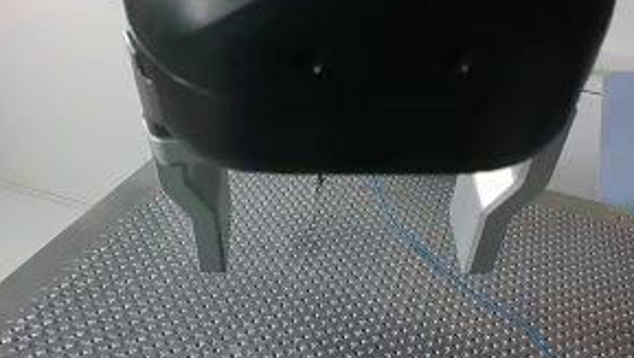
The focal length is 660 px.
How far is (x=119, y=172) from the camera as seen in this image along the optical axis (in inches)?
77.35

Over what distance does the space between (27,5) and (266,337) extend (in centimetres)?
144.0

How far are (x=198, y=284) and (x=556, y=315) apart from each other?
0.436 meters

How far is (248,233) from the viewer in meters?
0.883

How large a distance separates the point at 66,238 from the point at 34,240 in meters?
1.195

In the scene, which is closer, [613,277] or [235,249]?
[235,249]

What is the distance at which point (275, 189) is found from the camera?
99.2 centimetres

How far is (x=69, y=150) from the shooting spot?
1972 millimetres

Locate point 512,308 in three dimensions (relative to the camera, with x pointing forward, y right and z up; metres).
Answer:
(0.818, 0.239, -0.159)

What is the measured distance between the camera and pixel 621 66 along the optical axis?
1.509 metres

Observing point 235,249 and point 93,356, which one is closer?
point 93,356

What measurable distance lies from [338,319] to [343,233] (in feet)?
0.588

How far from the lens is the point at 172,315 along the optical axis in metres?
0.726

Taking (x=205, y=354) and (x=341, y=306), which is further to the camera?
(x=341, y=306)

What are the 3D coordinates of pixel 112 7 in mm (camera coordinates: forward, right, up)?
(1731, -523, 437)

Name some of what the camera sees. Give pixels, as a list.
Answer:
- cable (501, 312)

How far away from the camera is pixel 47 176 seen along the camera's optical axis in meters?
2.041

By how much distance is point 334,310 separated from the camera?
30.25 inches
